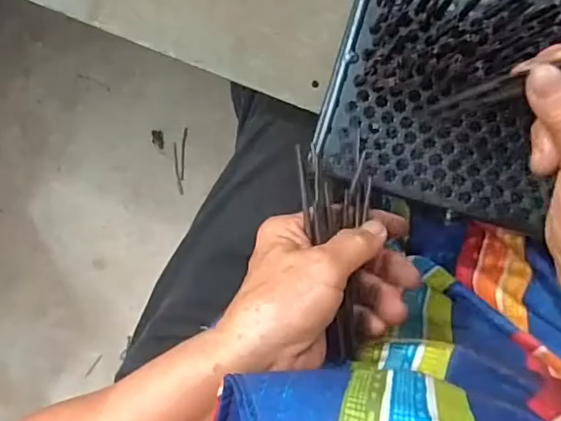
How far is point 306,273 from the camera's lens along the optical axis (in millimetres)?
286

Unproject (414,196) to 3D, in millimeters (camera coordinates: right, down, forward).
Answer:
(81, -11, 355)

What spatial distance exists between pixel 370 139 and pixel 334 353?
0.443 feet

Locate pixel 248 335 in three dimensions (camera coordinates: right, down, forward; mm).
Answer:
(-18, 63, 276)

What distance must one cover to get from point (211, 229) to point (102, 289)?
665mm

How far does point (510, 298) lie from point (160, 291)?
0.278m

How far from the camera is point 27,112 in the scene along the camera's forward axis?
3.214 feet

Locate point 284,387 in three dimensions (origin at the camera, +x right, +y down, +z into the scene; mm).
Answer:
(-1, 77, 241)

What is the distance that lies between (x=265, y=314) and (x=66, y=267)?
0.881 meters

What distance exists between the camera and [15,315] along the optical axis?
104.5 cm

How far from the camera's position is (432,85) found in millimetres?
349

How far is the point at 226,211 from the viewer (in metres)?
0.464

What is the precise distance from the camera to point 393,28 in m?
0.343

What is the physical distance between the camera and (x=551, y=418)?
1.112 ft

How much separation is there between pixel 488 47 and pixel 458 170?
0.077m

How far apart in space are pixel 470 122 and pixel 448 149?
0.070 ft

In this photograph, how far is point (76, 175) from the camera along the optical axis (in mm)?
1013

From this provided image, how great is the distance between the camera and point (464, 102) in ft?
1.147
